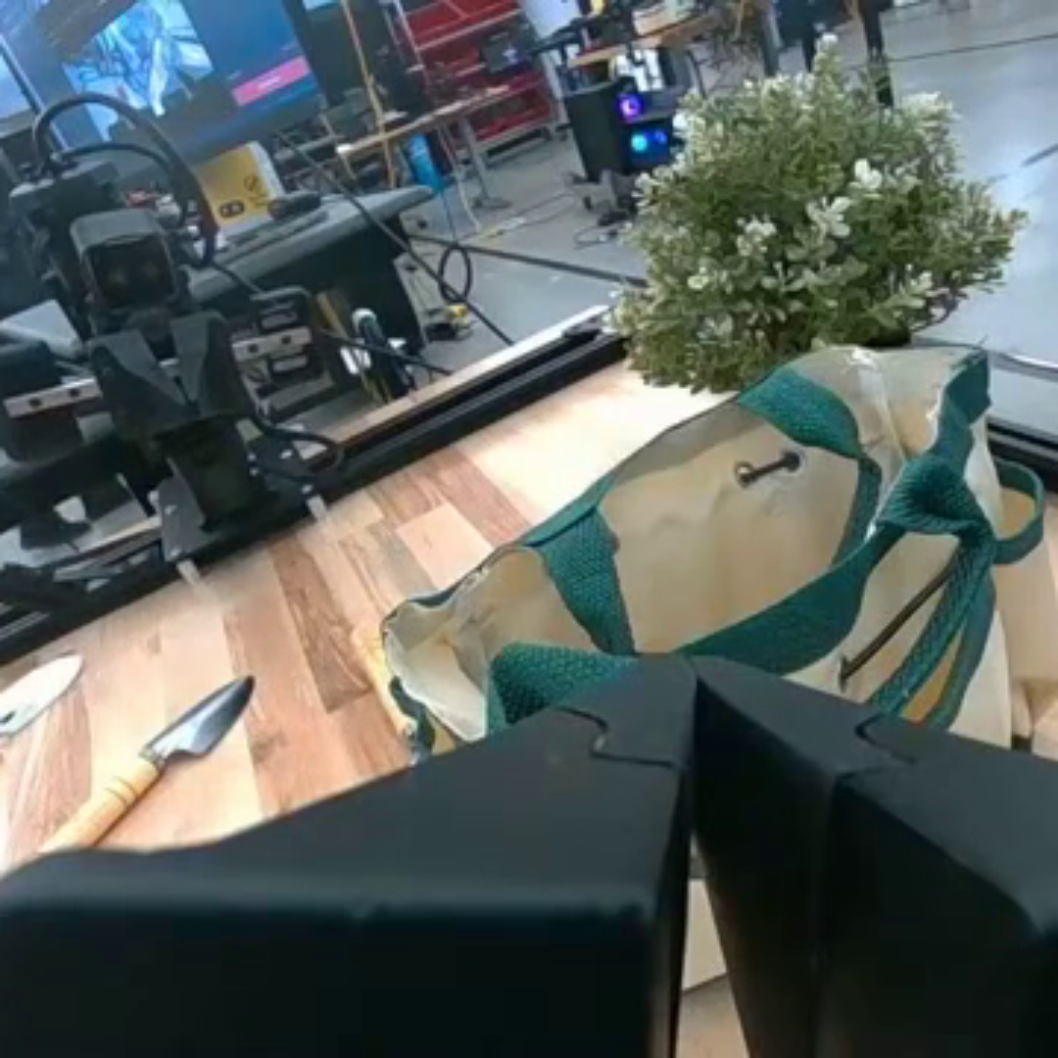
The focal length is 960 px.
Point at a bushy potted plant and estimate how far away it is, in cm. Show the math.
Position in the image: (821, 236)
Edges: (647, 276), (959, 161)
Apparent span = √((959 − 647)² + (276 − 161)²) = 333 px
Actual span ≈ 15.3 cm
Depth = focal length × actual span / apparent span = 960 × 15.3 / 333 = 44.1 cm
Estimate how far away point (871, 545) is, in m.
0.227
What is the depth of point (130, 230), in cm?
55.5
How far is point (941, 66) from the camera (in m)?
5.167
